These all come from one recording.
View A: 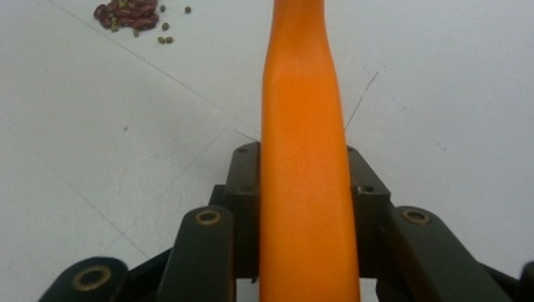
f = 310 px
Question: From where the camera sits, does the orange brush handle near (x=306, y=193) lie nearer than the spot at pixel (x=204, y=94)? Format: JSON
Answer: {"value": true}

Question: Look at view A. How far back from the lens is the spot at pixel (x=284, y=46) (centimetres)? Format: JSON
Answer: {"value_cm": 9.9}

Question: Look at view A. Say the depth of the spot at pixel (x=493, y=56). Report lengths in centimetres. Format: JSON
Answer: {"value_cm": 22.2}

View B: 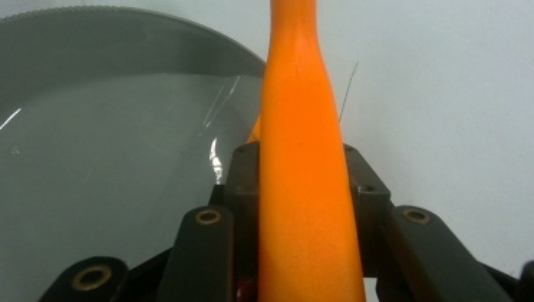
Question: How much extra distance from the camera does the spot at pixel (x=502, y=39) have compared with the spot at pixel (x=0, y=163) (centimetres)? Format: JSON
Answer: {"value_cm": 4.9}

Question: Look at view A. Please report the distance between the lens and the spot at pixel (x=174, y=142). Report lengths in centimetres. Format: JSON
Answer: {"value_cm": 18.7}

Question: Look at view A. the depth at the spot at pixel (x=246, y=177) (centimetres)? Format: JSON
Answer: {"value_cm": 8.8}

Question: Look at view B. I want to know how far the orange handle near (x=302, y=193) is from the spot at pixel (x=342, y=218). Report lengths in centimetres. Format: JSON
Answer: {"value_cm": 1.1}

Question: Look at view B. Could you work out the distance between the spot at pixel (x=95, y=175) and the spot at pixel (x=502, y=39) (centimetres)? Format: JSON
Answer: {"value_cm": 25.6}

